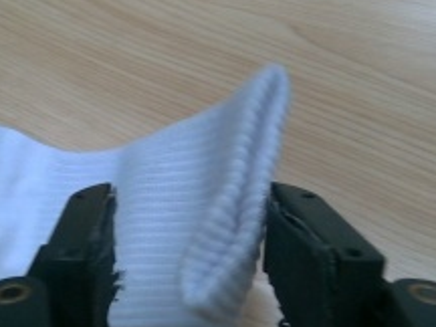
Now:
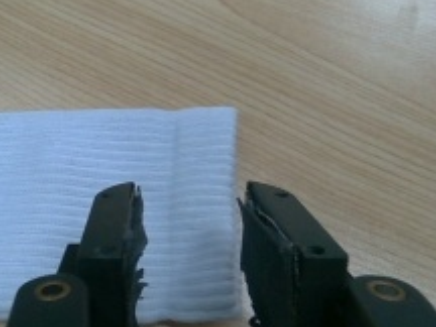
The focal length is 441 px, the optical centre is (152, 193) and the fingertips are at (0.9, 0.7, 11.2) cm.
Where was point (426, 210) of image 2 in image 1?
out of view
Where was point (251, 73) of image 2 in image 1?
[331, 100]
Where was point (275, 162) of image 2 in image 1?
[363, 184]
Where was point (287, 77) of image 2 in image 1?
[368, 101]
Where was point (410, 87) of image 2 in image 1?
out of view
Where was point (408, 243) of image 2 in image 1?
out of view
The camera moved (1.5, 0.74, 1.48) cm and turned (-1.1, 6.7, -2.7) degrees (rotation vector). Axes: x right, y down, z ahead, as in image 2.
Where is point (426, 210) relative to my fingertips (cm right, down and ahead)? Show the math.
In image 1: out of view, so can't triangulate
Depth by eye: about 14.0 cm
Right of the camera = (x - centre x) * depth / focal length = (426 - 152) * 14.0 / 441 = 8.7 cm
Down from the camera = (y - centre y) * depth / focal length = (210 - 193) * 14.0 / 441 = 0.5 cm
From the fingertips = (right, down, depth) - fingertips = (8.7, 0.5, 14.0) - (0.9, 0.7, 11.2) = (7.8, -0.2, 2.8) cm
If I closed now, would that point be between the fingertips? no
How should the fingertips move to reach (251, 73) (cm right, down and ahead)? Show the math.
In image 1: (331, 100)
Lens distortion: small
With the camera's turn undone = (331, 100) rotated by (1.1, -6.7, 2.7) degrees = (278, 102)
Disparity in y = 102 - 73 = 29 px
Pixels from centre = 102 - 193 = -91 px
Depth = (focal length * move down - pixels from centre * move ahead) / disparity = (441 * 0.74 - (-91) * 1.48) / 29 = (326.34 - (-134.68)) / 29 = 461.02 / 29 = 15.9 cm
Right of the camera = (x - centre x) * depth / focal length = (251 - 152) * 15.9 / 441 = 3.6 cm
Down from the camera = (y - centre y) * depth / focal length = (73 - 193) * 15.9 / 441 = -4.3 cm
From the fingertips = (right, down, depth) - fingertips = (3.6, -4.3, 15.9) - (0.9, 0.7, 11.2) = (2.7, -5.0, 4.7) cm
If I closed now, would that point be between the fingertips? no
